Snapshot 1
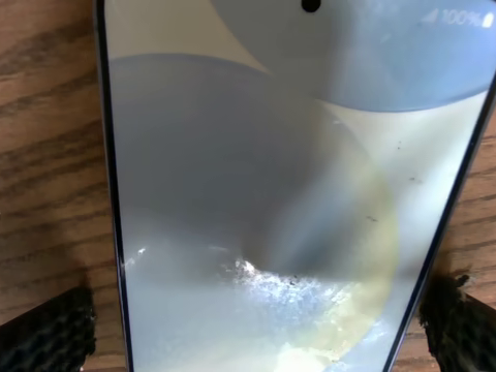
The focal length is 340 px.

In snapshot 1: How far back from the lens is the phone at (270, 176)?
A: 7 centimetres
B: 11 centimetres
A
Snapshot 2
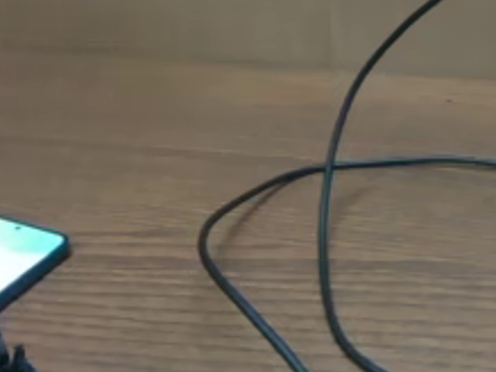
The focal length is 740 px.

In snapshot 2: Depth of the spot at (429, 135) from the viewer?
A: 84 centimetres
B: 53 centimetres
B
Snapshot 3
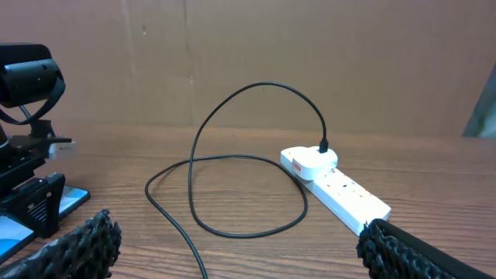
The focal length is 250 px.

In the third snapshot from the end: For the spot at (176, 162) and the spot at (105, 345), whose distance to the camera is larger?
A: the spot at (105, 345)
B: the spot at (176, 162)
A
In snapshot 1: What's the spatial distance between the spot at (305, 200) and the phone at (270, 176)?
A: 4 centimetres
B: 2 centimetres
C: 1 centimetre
C
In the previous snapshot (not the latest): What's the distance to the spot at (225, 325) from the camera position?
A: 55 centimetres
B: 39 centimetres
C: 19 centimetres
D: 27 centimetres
B
